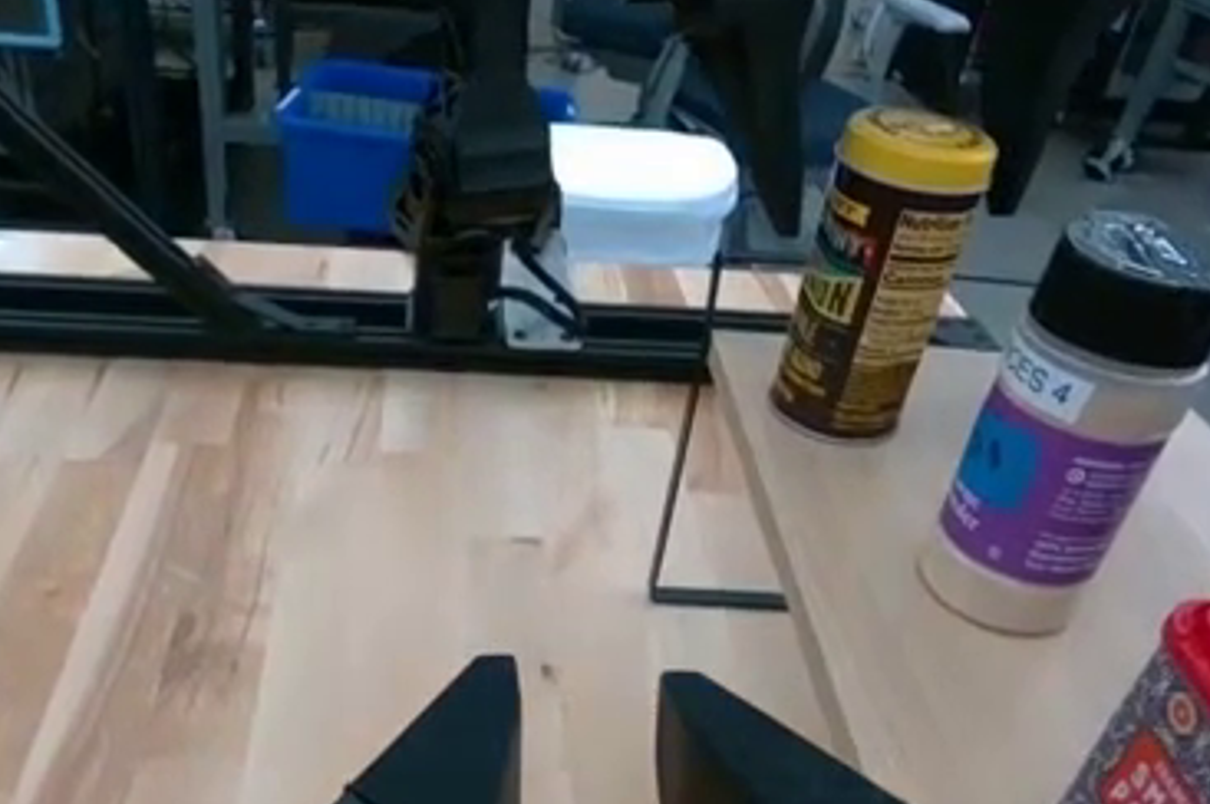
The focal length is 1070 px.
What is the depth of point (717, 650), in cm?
51.4
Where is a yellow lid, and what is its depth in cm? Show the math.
Pixel: (908, 146)
Edges: (845, 132), (992, 169)
Apparent size = √((992 - 845)² + (169 - 132)²) = 152 px
True size ≈ 4.7 cm
Depth = focal length × true size / apparent size = 1070 × 4.7 / 152 = 33.1 cm
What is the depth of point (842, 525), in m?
0.353
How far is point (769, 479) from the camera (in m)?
0.371
